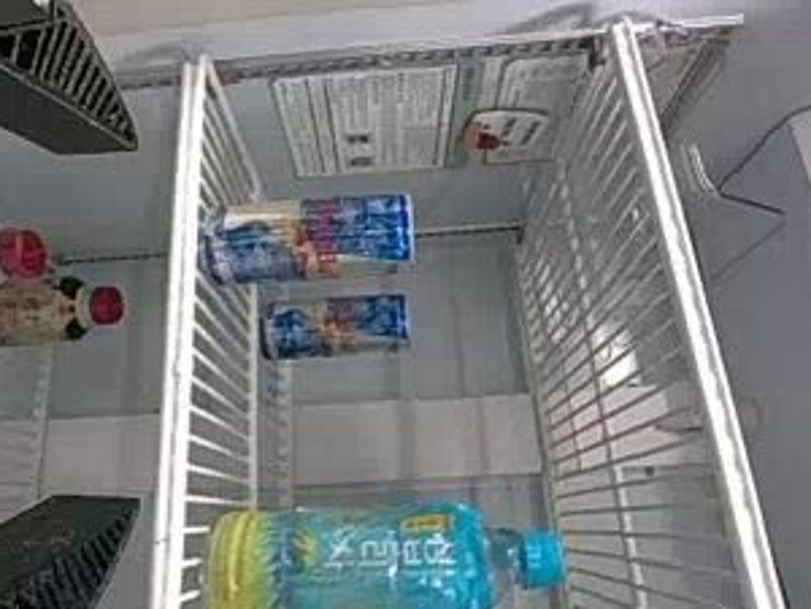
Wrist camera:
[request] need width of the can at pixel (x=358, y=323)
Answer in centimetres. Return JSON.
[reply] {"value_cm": 5.0}
